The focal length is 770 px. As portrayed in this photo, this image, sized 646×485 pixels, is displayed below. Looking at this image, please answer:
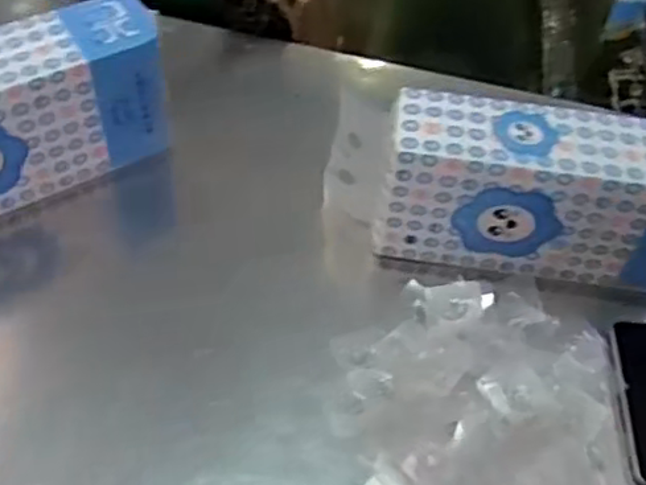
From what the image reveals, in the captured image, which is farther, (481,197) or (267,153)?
(267,153)

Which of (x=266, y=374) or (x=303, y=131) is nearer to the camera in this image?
(x=266, y=374)

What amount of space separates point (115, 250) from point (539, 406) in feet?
1.624

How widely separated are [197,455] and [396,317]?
0.228 m

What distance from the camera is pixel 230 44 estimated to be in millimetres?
1042

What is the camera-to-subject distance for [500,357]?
70.4cm

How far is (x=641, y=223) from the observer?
0.711 meters

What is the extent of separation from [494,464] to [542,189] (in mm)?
244

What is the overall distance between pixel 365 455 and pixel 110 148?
42.3 centimetres

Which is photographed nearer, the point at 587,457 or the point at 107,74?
the point at 587,457

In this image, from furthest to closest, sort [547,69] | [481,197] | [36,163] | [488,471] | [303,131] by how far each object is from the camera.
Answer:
[547,69] > [303,131] > [36,163] > [481,197] > [488,471]

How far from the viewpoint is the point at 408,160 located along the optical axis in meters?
0.688

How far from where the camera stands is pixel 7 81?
0.708 meters

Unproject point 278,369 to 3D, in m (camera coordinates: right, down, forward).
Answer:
(-0.042, 0.119, 0.729)

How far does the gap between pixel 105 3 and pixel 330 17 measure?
0.593 meters

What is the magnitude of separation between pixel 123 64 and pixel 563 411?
1.741ft

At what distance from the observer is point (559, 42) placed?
2081 mm

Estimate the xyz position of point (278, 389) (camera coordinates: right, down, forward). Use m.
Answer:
(-0.041, 0.134, 0.711)

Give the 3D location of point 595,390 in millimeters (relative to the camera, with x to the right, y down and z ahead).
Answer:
(247, 134, 695)

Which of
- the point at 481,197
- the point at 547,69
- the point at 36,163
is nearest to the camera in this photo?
the point at 481,197

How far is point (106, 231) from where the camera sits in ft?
2.888

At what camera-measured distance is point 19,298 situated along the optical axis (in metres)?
0.857

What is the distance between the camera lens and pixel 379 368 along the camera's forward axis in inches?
28.10
